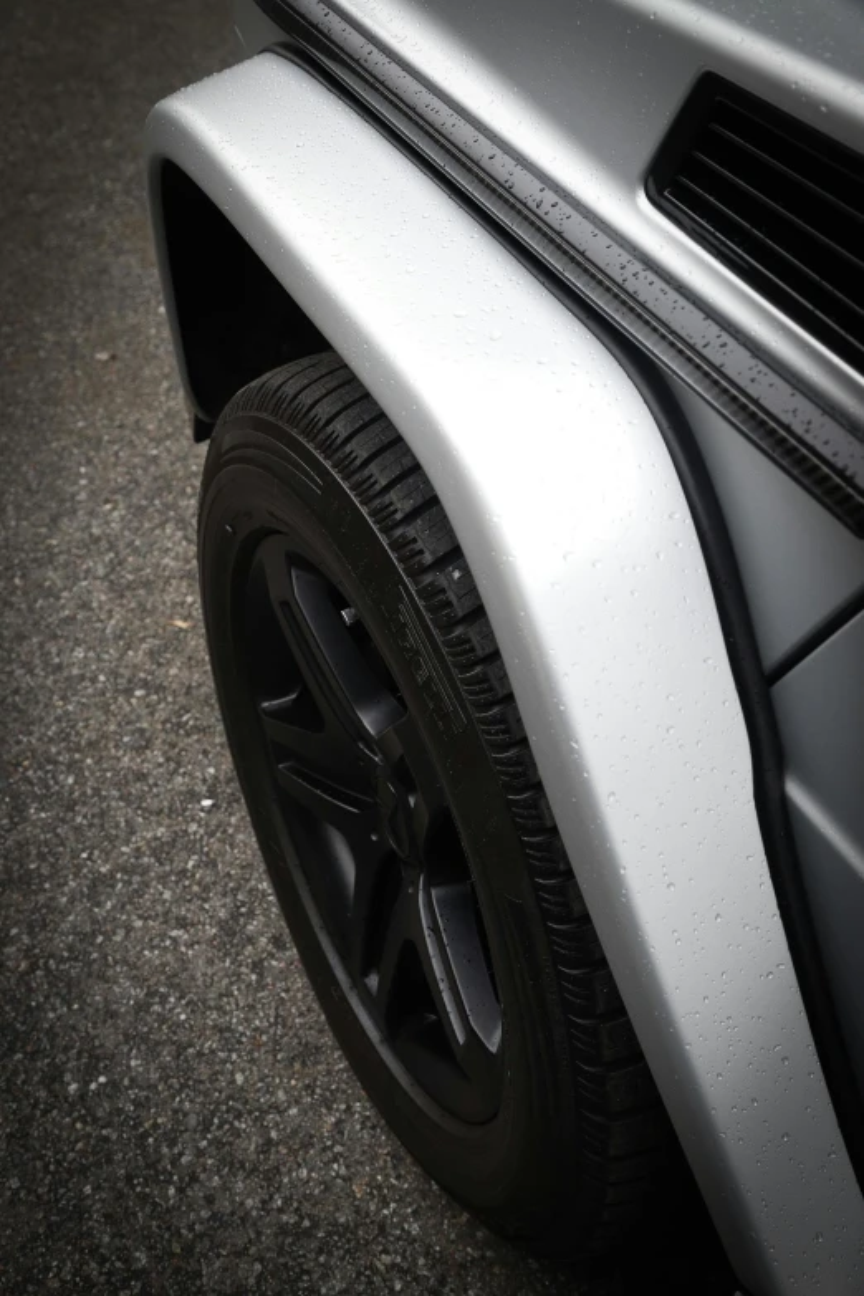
shallower of point (790,874) and the wheel center cap at (394,815):
Point (790,874)
point (646,704) camera depth:
3.9 ft
the black tire at (484,777) z distance from camera:
4.2 ft
d(point (856,91), the wheel center cap at (394,815)):
2.3 ft
point (790,874) → the black tire at (484,777) length:
0.7 ft
point (856,91) depth:
3.6 ft
